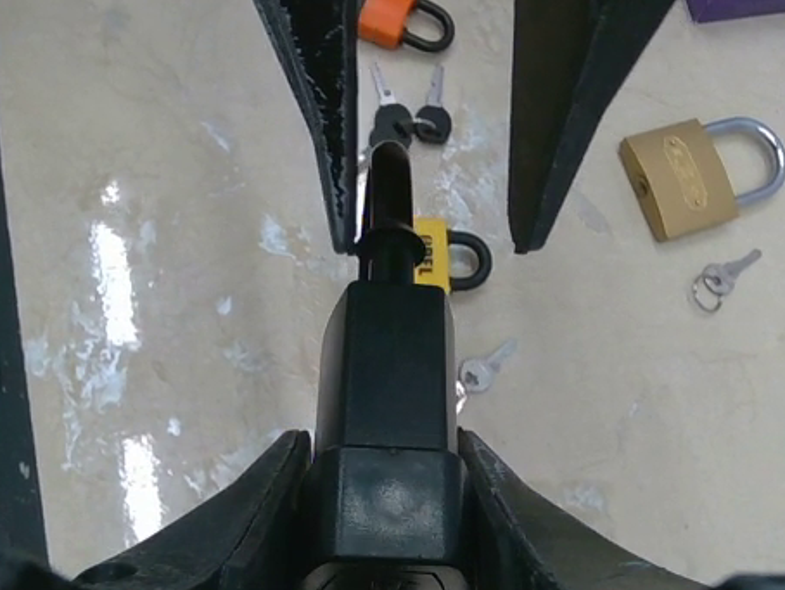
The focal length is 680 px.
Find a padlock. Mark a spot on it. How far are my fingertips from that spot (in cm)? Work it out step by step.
Where the fingertips would meet: pixel (382, 445), depth ≈ 14.9 cm
Padlock: pixel (673, 163), depth ≈ 40.0 cm
Forward = object depth − fingertip depth = 40.0 − 14.9 = 25.1 cm
Right of the fingertips ≈ 17.0 cm
Down from the fingertips ≈ -13.6 cm
Straight-line distance = √(forward² + right² + down²) = √(25.1² + 17.0² + (-13.6)²) = 33.2 cm
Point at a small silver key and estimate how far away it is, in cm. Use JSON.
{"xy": [476, 371], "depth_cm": 38.1}
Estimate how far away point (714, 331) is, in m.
0.402
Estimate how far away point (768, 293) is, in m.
0.411
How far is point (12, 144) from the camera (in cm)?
37.5
